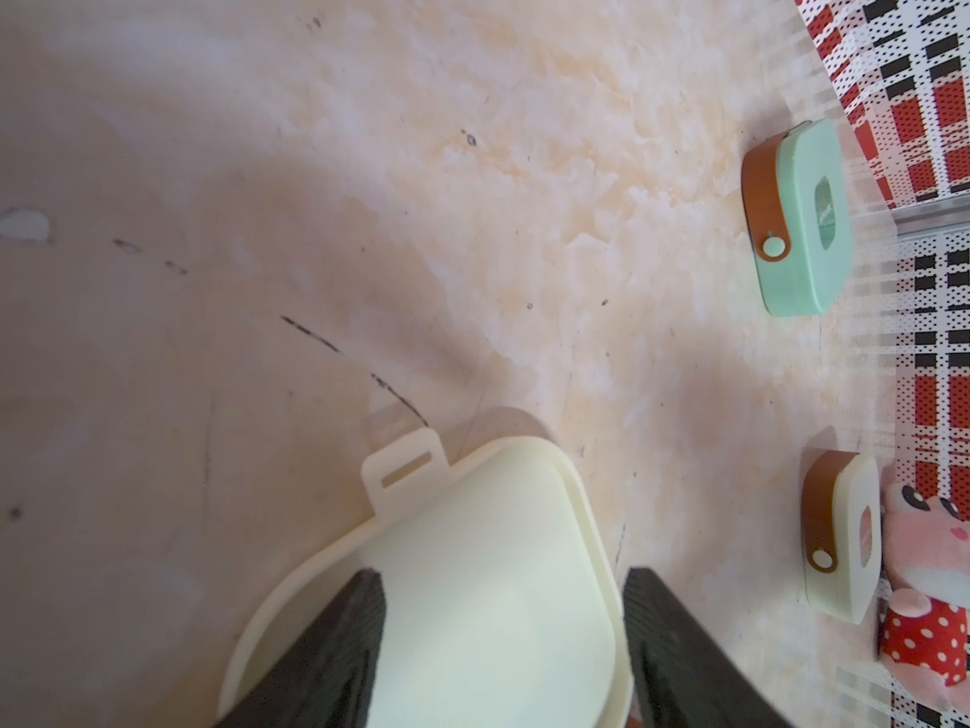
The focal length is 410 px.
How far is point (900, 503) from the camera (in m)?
0.463
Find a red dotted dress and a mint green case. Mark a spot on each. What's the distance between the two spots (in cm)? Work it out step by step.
Red dotted dress: at (926, 640), depth ≈ 42.0 cm
Mint green case: at (801, 281), depth ≈ 24.5 cm
Difference in the image plane ≈ 40.7 cm
Depth difference = 42.0 − 24.5 = 17.5 cm
Straight-line distance = √(difference in the image plane² + depth difference²) = √(40.7² + 17.5²) = 44.3 cm
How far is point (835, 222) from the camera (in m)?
0.274
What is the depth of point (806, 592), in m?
0.309
